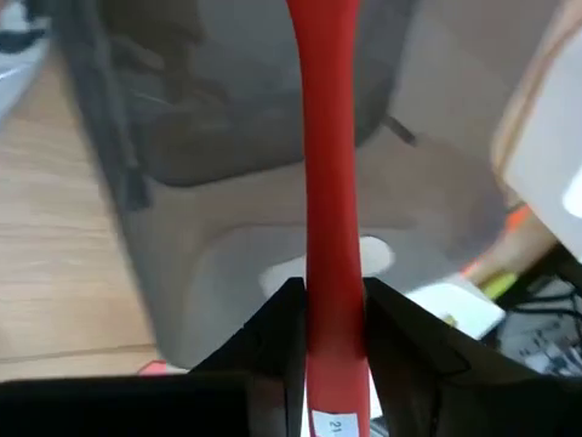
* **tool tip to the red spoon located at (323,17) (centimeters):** 6.9
